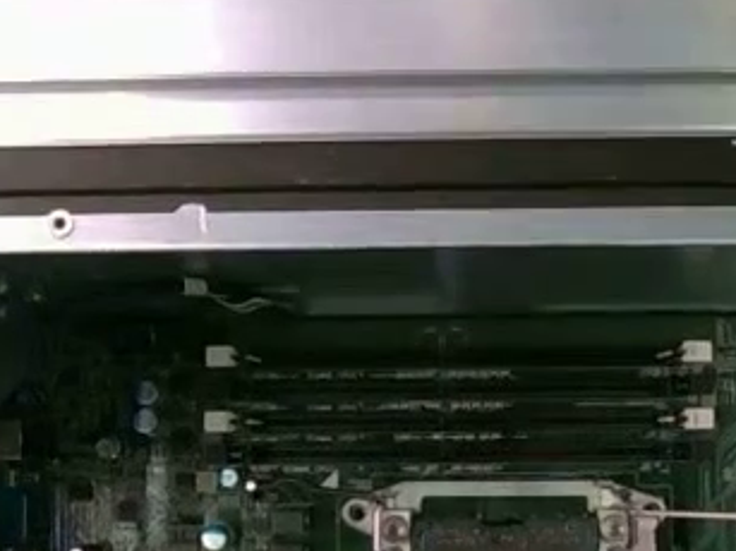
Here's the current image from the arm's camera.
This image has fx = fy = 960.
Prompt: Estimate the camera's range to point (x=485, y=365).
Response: 30.4 centimetres

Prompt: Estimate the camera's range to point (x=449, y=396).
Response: 30.3 centimetres

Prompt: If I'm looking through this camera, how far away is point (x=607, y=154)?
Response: 16.1 centimetres

